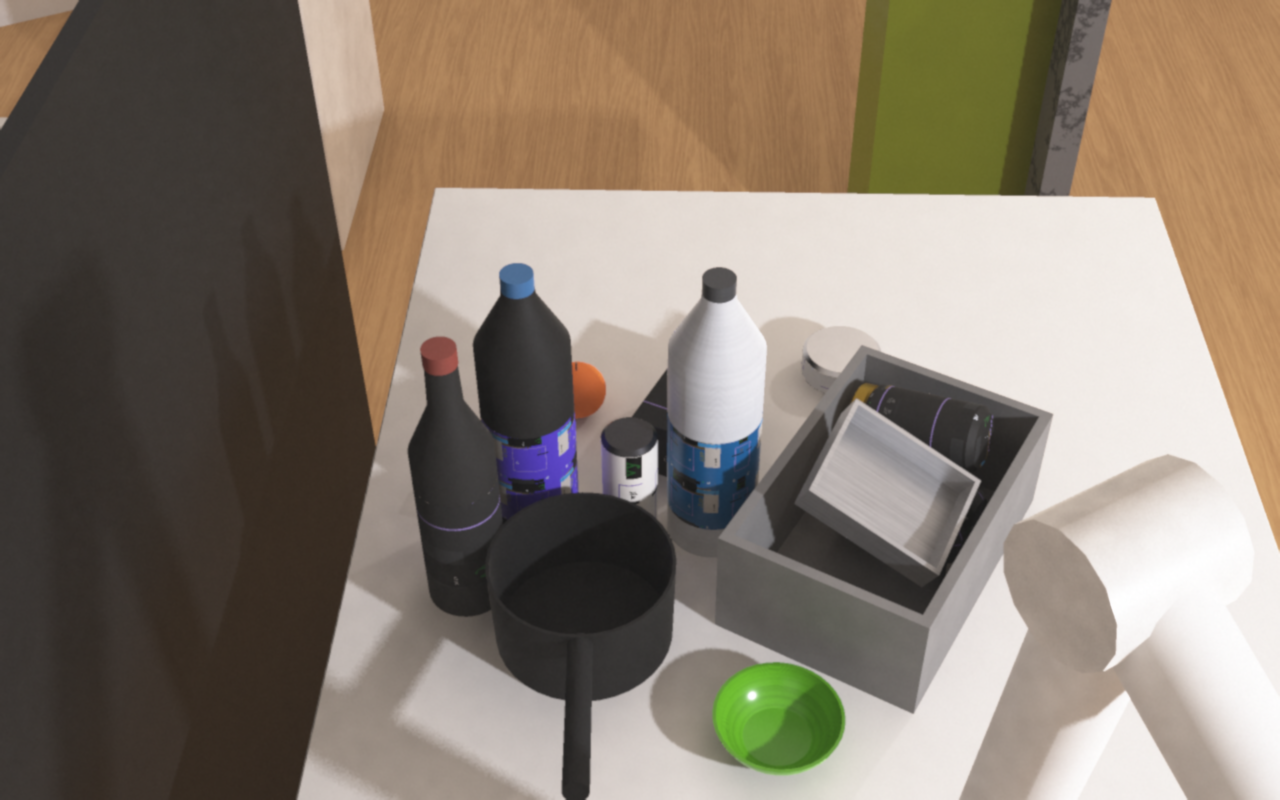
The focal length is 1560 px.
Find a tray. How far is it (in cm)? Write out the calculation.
Pixel: (888, 493)
Edge pixels: (822, 449), (955, 536)
Span in the image = √((955 - 822)² + (536 - 449)²) = 159 px
Physical span ≈ 14.6 cm
Depth = focal length · physical span / span in the image = 1560 · 14.6 / 159 = 143.2 cm
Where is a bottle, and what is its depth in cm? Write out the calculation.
Pixel: (527, 393)
Edge pixels: (478, 396), (572, 386)
Span in the image = √((572 - 478)² + (396 - 386)²) = 95 px
Physical span ≈ 8.5 cm
Depth = focal length · physical span / span in the image = 1560 · 8.5 / 95 = 139.6 cm
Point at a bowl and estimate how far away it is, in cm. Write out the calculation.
Pixel: (778, 718)
Edge pixels: (735, 674), (822, 761)
Span in the image = √((822 - 735)² + (761 - 674)²) = 123 px
Physical span ≈ 10.7 cm
Depth = focal length · physical span / span in the image = 1560 · 10.7 / 123 = 135.7 cm
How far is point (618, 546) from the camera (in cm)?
148.0
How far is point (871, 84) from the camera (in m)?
2.671
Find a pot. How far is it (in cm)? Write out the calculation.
Pixel: (586, 590)
Edge pixels: (502, 658), (672, 631)
Span in the image = √((672 - 502)² + (658 - 631)²) = 172 px
Physical span ≈ 15.4 cm
Depth = focal length · physical span / span in the image = 1560 · 15.4 / 172 = 139.7 cm
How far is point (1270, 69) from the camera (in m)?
3.449
